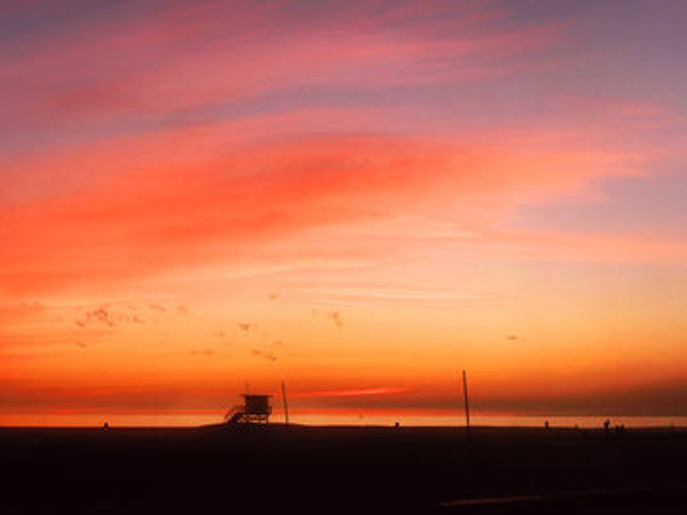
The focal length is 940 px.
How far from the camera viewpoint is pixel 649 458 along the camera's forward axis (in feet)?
179

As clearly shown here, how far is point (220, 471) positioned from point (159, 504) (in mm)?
13634

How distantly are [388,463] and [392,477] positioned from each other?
909cm

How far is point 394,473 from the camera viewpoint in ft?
137

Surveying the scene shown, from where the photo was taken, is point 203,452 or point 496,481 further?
point 203,452

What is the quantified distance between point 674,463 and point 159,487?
27.7m

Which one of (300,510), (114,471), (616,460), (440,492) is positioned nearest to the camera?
(300,510)

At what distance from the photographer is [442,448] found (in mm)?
66237

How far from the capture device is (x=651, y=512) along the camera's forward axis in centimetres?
1508

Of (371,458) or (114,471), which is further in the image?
(371,458)

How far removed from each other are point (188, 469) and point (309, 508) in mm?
18256

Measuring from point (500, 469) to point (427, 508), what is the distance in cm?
3085

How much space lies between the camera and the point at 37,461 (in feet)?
154

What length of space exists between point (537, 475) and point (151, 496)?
1783 cm

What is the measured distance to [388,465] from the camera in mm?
47225

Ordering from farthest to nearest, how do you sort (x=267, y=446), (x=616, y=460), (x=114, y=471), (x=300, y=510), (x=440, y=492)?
(x=267, y=446)
(x=616, y=460)
(x=114, y=471)
(x=440, y=492)
(x=300, y=510)

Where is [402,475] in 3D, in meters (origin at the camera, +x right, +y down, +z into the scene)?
(2.49, 9.40, 40.60)

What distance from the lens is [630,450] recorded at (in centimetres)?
6338

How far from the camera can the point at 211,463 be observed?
47.7 m

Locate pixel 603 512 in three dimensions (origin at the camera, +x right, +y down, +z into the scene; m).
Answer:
(3.92, 3.87, 14.52)

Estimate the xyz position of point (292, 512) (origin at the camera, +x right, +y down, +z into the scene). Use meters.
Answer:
(-1.38, 6.72, 24.67)

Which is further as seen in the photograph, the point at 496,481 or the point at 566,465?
the point at 566,465

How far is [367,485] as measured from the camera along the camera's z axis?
1429 inches
